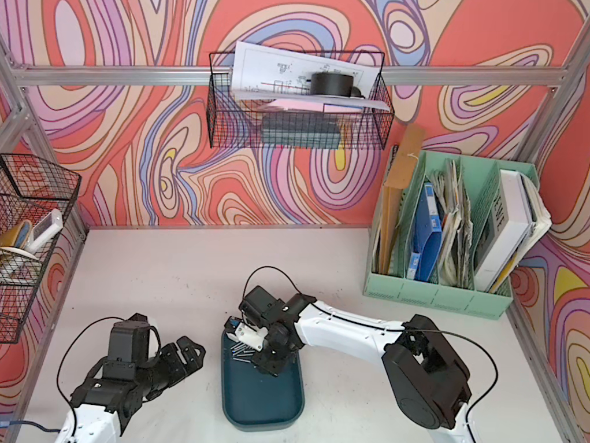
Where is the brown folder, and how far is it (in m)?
(404, 164), 0.879 m
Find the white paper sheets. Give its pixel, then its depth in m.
(259, 72), 0.874 m
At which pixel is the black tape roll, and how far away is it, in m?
(334, 84), 0.834 m
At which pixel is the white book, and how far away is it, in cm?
(521, 214), 88.4 cm
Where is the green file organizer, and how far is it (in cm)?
(431, 231), 91.8 cm
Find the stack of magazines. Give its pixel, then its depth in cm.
(457, 249), 95.0 cm
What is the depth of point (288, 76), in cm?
87.9
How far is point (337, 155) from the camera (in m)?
1.102
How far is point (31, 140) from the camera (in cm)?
100.5
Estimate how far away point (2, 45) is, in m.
0.854
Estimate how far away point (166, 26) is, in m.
0.861
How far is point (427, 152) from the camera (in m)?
1.039
